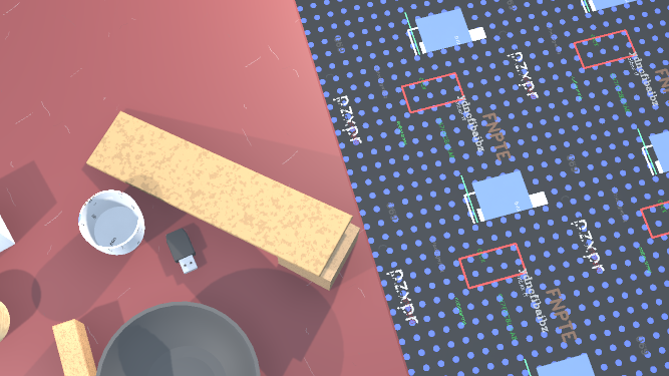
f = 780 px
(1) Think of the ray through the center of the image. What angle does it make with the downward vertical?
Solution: 19°
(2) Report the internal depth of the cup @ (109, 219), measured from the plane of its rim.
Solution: 32 mm
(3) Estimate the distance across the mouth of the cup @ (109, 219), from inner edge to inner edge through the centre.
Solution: 46 mm
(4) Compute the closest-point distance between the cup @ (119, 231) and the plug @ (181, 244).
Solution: 18 mm
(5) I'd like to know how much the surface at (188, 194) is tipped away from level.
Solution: 11°
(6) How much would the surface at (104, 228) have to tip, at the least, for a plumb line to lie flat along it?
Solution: 90°
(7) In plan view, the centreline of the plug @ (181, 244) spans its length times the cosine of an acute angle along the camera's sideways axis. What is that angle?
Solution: 65°
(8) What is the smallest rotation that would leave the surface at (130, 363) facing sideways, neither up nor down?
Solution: 39°
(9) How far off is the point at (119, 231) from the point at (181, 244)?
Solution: 55 mm
